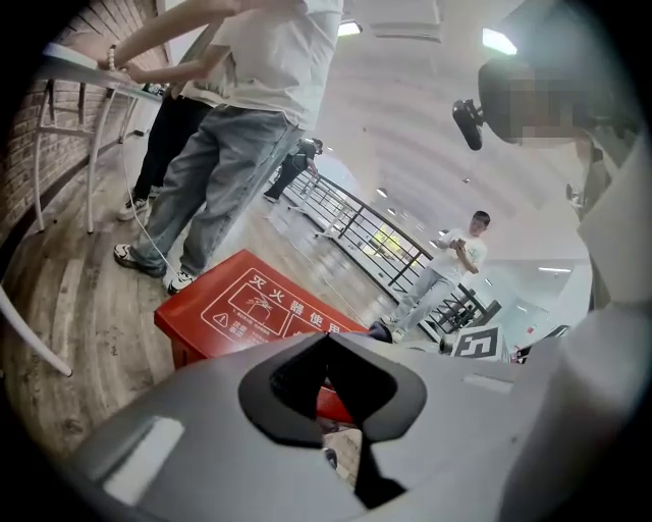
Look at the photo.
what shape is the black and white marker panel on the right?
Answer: it's roughly square, with a blocky pattern on it.
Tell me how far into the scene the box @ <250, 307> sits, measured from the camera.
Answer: Around 0.20 m
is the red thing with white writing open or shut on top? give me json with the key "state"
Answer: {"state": "shut"}
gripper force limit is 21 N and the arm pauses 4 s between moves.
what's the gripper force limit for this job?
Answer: the gripper force limit is 21 N.
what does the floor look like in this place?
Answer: it's a greyish-brown floor with a wood plank look.
